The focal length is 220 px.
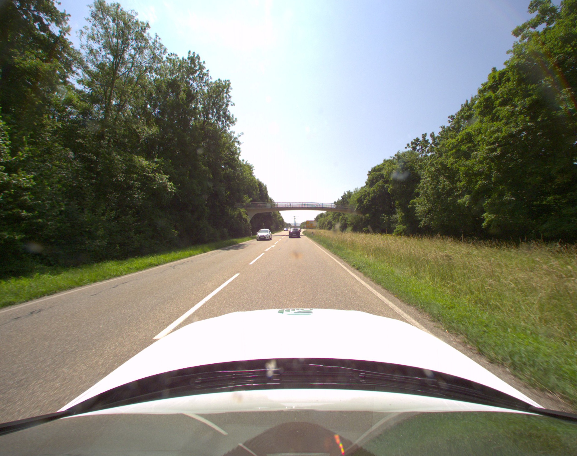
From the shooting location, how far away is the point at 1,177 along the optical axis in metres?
6.57

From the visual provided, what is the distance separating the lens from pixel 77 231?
31.1 feet

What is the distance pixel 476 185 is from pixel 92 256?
21.6m

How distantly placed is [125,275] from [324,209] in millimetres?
43293

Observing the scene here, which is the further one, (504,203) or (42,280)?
(504,203)

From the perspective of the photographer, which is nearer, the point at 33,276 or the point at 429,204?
the point at 33,276

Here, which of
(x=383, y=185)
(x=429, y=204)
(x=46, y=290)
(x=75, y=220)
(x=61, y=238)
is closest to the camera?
(x=46, y=290)

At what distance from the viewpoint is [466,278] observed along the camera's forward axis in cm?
477

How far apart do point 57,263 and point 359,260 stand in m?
12.5

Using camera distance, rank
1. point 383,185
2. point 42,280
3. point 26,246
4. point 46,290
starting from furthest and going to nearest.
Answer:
point 383,185 > point 26,246 > point 42,280 > point 46,290

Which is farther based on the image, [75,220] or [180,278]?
[75,220]

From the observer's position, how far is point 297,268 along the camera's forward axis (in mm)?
8183

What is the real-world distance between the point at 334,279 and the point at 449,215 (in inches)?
825

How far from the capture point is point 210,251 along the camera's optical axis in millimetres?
15041

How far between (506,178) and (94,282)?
67.0 ft

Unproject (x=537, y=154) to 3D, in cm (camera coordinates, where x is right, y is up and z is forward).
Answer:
(1531, 442, 1347)

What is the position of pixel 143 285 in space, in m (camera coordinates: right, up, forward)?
(-4.31, -1.66, 6.23)

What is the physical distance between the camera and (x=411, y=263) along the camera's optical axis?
7277 millimetres

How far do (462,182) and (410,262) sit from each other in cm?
1204

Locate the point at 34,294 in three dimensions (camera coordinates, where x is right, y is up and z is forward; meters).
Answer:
(-6.19, -1.59, 5.18)

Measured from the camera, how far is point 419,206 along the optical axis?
88.2ft

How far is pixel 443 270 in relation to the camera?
583 centimetres

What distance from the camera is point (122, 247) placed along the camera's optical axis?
12.0 metres
